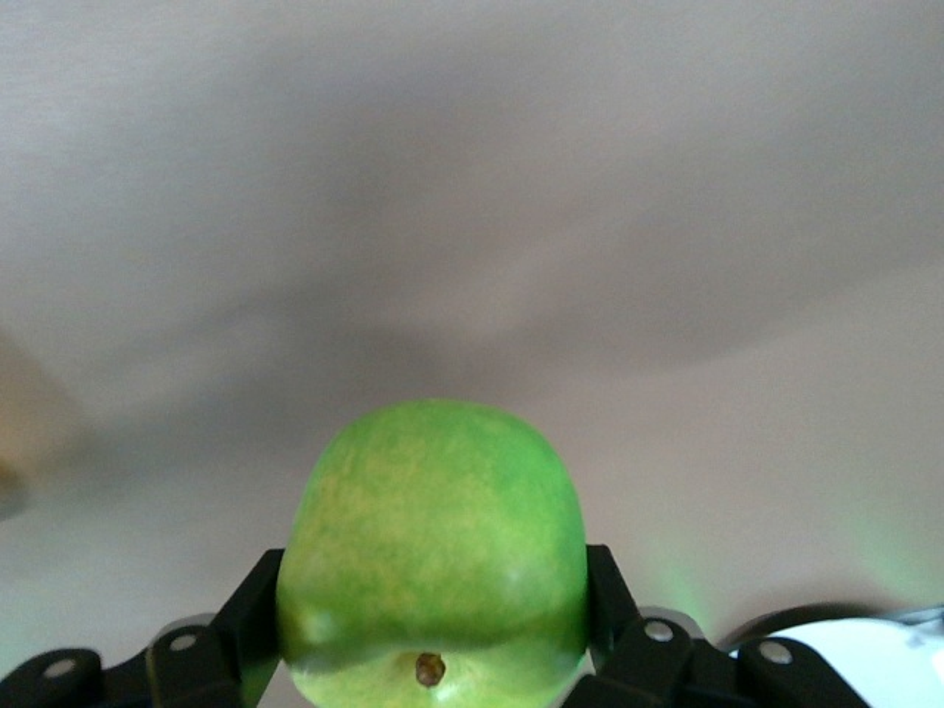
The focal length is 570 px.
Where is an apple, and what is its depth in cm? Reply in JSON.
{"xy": [431, 589], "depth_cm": 11.4}
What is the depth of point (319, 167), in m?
0.203
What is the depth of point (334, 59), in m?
0.181
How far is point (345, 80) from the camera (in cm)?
18.5
